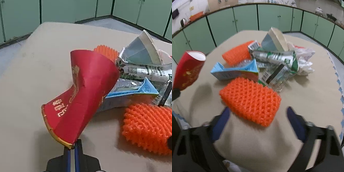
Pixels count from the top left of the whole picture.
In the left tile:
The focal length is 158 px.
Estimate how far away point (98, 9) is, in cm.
196.5
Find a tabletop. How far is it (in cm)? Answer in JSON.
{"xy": [10, 114], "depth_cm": 23.7}
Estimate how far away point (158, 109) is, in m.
0.212
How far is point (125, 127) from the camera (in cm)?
20.0
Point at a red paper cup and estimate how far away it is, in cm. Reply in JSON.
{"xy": [85, 98], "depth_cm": 11.7}
